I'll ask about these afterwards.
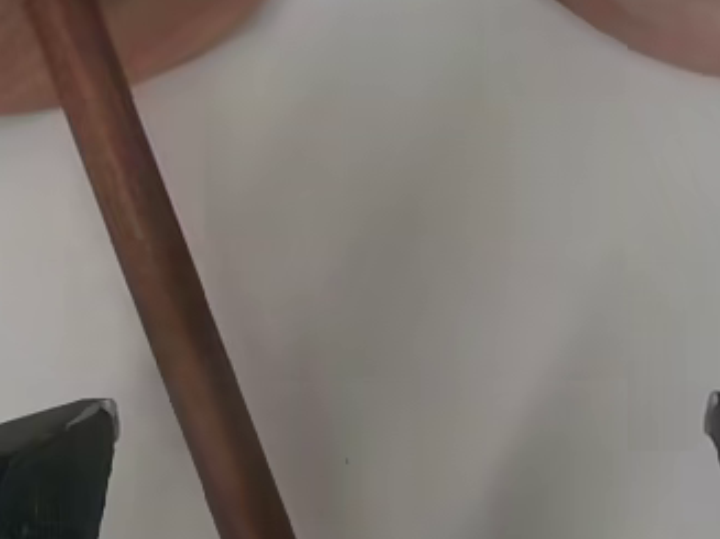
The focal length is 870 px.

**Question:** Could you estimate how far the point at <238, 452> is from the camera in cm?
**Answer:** 12.9 cm.

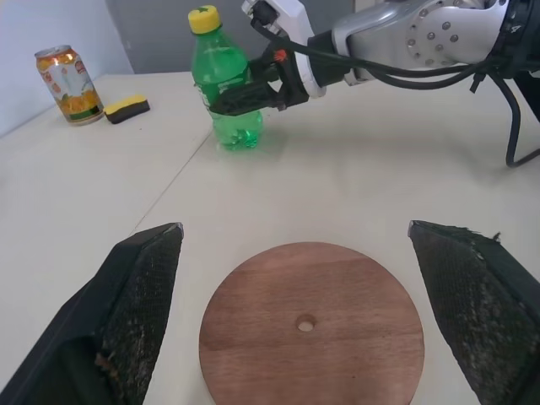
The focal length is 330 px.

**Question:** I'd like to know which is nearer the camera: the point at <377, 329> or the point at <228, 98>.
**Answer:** The point at <377, 329>.

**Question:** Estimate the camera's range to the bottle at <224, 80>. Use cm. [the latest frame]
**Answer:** 34.7 cm.

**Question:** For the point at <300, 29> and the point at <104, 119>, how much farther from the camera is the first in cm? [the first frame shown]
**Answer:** 6.0 cm.

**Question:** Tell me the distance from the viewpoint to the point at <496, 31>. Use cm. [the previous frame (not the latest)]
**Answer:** 19.6 cm.

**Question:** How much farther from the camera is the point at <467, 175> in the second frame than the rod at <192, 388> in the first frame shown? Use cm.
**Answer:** 17.6 cm.

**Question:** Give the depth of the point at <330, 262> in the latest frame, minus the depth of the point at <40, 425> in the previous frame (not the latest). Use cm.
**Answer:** 15.6 cm.

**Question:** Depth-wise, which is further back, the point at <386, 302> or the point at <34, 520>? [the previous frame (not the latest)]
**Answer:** The point at <386, 302>.

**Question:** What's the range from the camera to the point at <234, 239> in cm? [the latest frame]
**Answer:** 29.0 cm.

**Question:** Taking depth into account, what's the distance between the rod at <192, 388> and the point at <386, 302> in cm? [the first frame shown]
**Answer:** 5.7 cm.

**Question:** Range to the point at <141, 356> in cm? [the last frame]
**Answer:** 6.9 cm.

